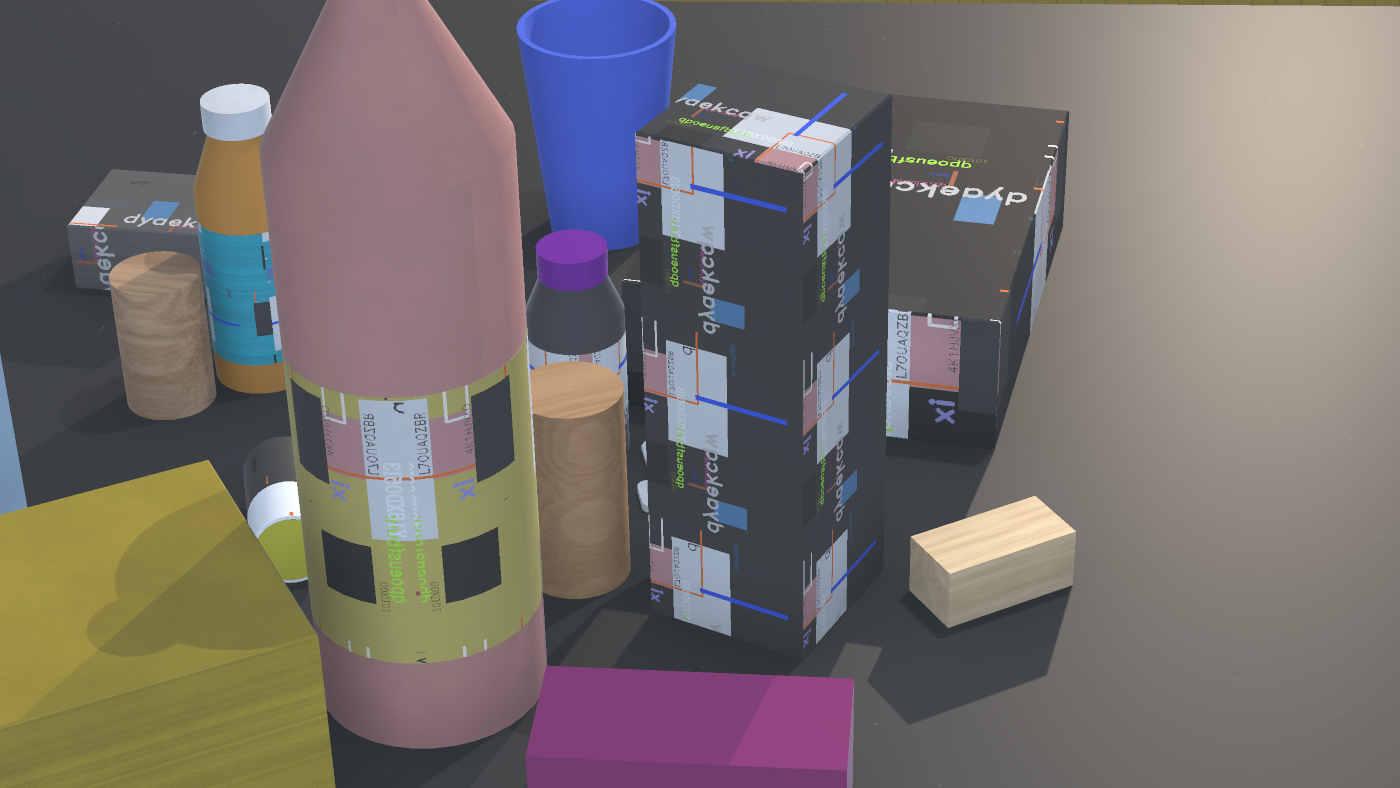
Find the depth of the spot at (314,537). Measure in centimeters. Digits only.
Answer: 101.9
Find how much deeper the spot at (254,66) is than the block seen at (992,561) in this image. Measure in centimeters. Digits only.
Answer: 46.2
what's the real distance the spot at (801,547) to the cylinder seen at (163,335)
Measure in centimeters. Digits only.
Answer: 33.0
